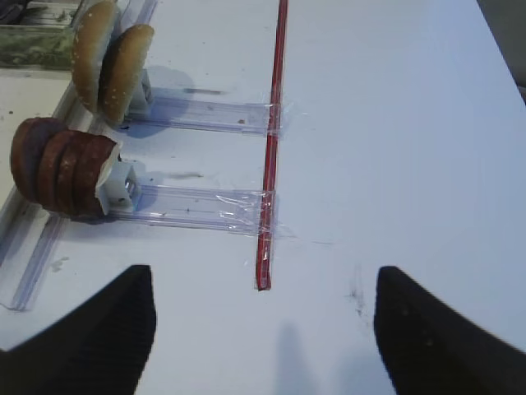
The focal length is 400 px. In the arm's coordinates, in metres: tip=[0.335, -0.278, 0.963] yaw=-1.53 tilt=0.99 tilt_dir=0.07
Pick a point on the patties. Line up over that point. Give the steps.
Patties: at (62, 169)
Going straight down, the gripper lands at: (271, 390)
Offset right in the image: about -0.144 m
Offset up in the image: about 0.129 m
Image right, in the arm's axes = (cos(yaw), sin(yaw)) = (cos(-1.53), sin(-1.53)) = (0.041, -0.999)
Image up, in the arm's axes = (-sin(yaw), cos(yaw)) = (0.999, 0.041)
Move = offset right * image right + offset up * image up = -0.144 * (0.041, -0.999) + 0.129 * (0.999, 0.041) = (0.123, 0.149) m
New position = tip + move = (0.335, -0.278) + (0.123, 0.149) = (0.458, -0.129) m
Length of the move = sqrt(0.123^2 + 0.149^2) = 0.193 m
Lined up before the move (within 0.02 m)? 0.193 >= 0.02, so no
